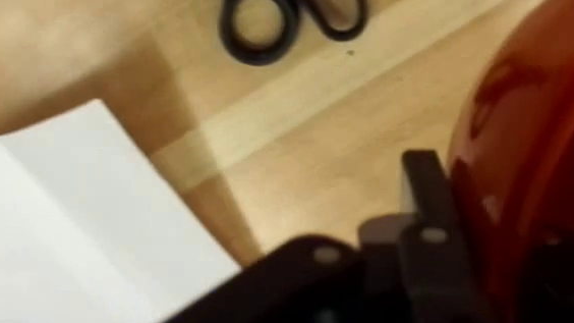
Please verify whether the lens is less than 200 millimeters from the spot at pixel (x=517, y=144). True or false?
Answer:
True.
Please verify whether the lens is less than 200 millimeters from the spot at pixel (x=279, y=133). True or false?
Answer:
False.
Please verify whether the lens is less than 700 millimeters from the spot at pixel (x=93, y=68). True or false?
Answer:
True.
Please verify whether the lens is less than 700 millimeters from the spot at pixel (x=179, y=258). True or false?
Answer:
True.
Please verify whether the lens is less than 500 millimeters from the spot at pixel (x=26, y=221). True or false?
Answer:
True.
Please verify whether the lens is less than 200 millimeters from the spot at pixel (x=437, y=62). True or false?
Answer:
False.
